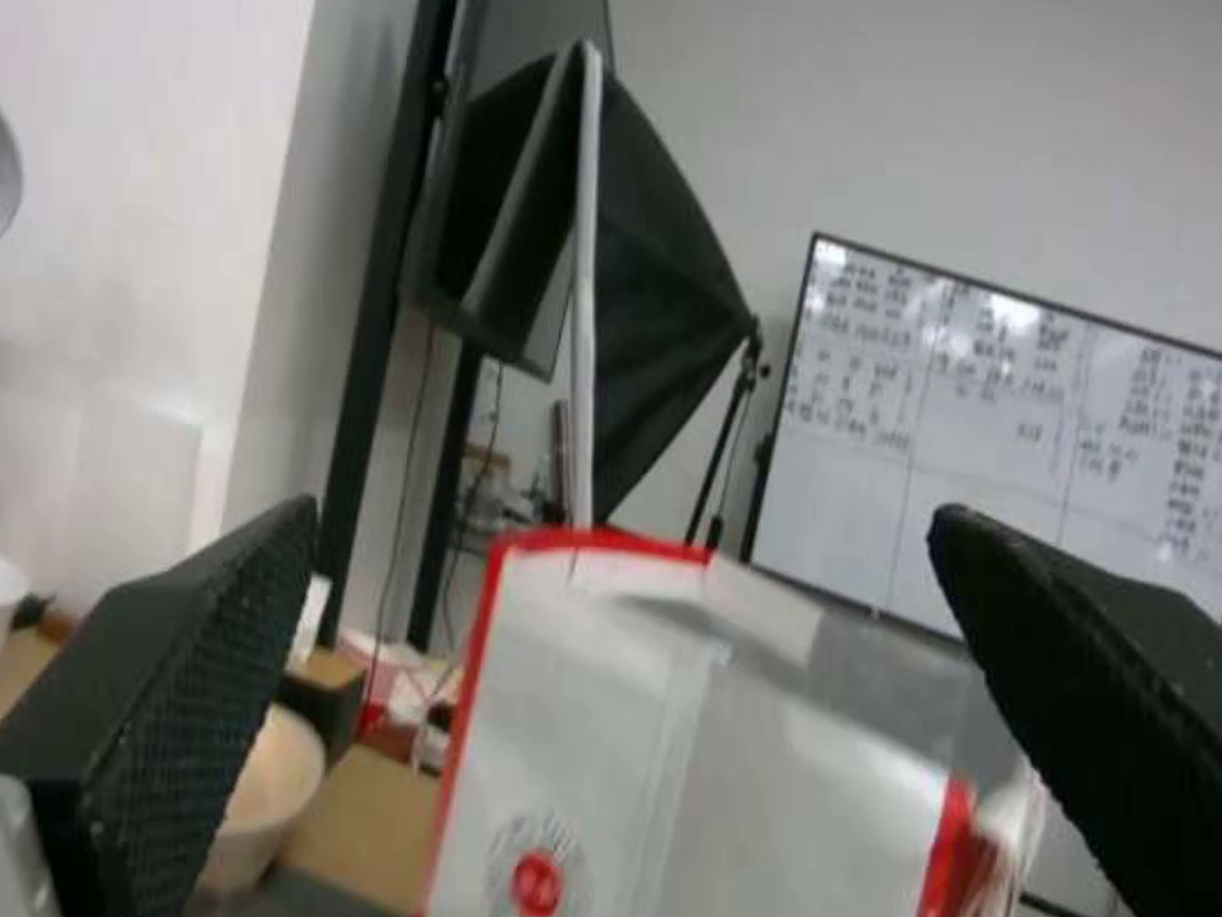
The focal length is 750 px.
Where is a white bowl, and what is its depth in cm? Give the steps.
Position in the image: (280, 774)
Opposite edges: (227, 891), (305, 722)
Apparent size = sqrt((305 - 227)**2 + (891 - 722)**2) = 186 px
Actual size ~ 15.1 cm
Depth = focal length * actual size / apparent size = 750 * 15.1 / 186 = 60.9 cm
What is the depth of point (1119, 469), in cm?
223.8
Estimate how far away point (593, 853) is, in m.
0.28
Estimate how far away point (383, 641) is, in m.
1.32
